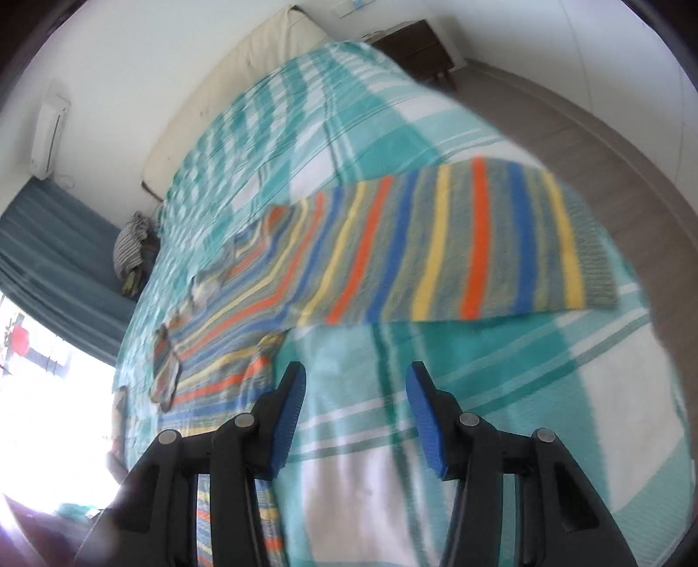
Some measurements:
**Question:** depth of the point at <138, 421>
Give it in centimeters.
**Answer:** About 48.6 cm from the camera.

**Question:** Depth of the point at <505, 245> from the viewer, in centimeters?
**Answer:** 12.6 cm.

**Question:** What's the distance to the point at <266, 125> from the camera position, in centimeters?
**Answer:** It's 83.9 cm away.

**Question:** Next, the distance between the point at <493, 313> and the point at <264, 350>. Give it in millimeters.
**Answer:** It's about 183 mm.

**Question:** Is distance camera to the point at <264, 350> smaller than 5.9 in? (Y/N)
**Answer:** N

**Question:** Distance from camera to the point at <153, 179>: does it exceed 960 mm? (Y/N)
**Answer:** Y

